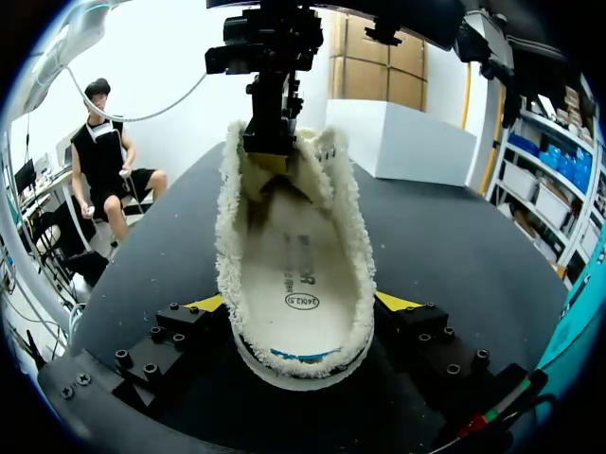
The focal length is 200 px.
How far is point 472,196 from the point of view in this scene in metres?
0.340

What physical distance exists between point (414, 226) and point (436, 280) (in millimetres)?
87

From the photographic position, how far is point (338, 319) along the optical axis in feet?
0.287

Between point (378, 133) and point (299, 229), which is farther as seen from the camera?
point (378, 133)

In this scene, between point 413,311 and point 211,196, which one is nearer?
point 413,311

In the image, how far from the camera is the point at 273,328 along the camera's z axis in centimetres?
8.2

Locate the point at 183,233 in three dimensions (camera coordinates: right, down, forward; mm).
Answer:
(-127, 9, 182)

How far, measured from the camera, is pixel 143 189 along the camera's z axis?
1001 mm

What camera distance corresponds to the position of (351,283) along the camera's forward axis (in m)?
0.099

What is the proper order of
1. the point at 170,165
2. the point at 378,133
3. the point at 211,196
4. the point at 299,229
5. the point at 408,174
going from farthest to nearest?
the point at 170,165
the point at 408,174
the point at 378,133
the point at 211,196
the point at 299,229

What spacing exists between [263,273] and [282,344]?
0.044 meters

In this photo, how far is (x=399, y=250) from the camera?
18.1 centimetres

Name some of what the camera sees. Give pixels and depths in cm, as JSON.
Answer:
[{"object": "shoe", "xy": [298, 274], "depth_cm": 11.1}]

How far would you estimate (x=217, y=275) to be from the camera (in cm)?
14.1

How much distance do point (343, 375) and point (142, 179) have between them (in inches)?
57.15

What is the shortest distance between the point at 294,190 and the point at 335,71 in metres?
1.367

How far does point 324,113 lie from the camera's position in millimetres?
1296

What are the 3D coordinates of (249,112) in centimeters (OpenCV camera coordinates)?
(-39.7, -80.9, 123.7)
